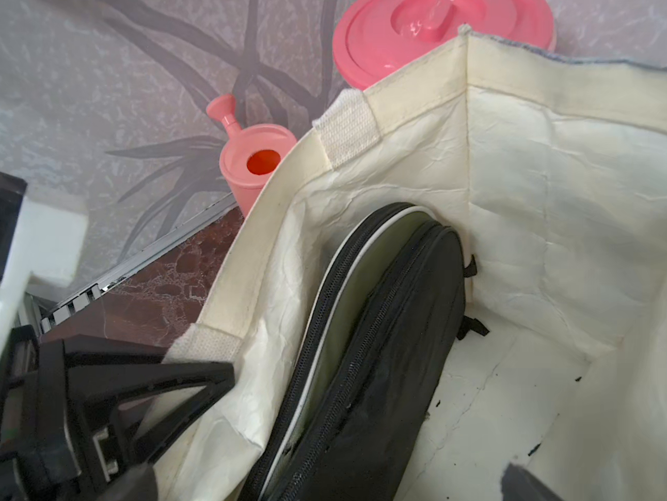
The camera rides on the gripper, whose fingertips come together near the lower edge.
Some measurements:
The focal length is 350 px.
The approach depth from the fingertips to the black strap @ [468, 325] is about 26.4 cm.
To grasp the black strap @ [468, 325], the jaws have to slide right.
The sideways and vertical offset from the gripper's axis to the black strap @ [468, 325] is 15.5 cm right and 12.4 cm down.
